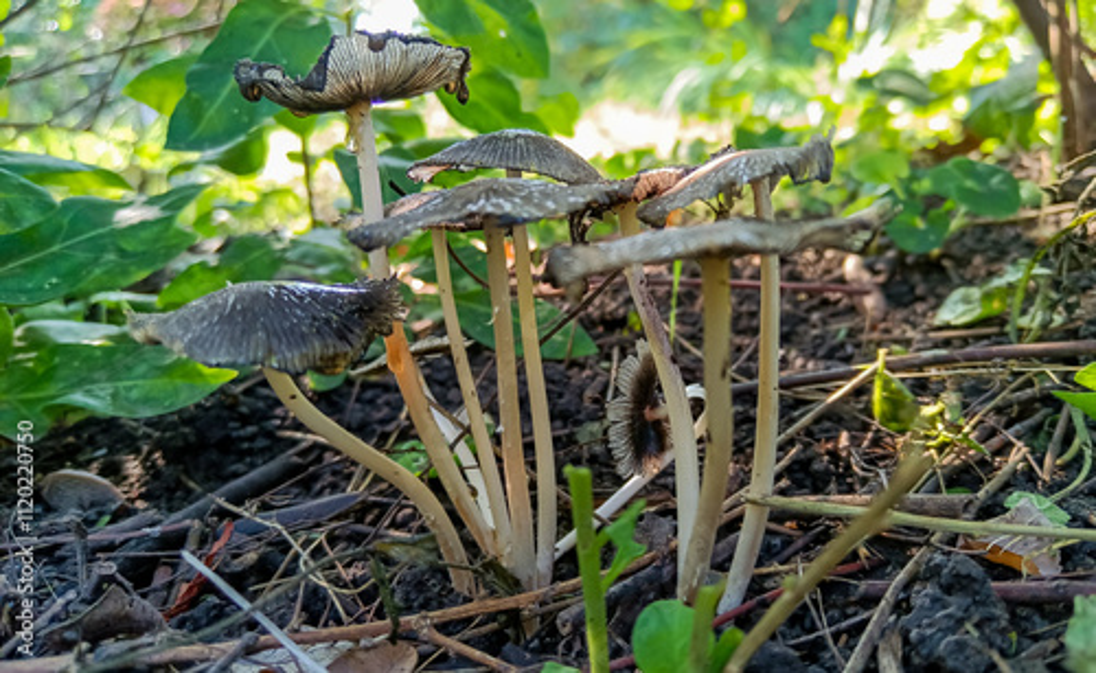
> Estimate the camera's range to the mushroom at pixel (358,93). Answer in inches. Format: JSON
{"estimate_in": 7.0}
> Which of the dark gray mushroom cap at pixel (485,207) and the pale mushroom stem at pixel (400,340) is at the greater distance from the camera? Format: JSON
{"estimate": "pale mushroom stem"}
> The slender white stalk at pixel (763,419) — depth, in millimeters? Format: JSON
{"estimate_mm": 170}
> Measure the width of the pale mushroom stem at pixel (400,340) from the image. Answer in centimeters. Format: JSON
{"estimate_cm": 0.3}
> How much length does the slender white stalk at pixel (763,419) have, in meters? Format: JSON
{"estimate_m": 0.066}
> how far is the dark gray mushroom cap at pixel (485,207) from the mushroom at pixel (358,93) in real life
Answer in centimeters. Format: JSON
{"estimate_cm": 3.7}
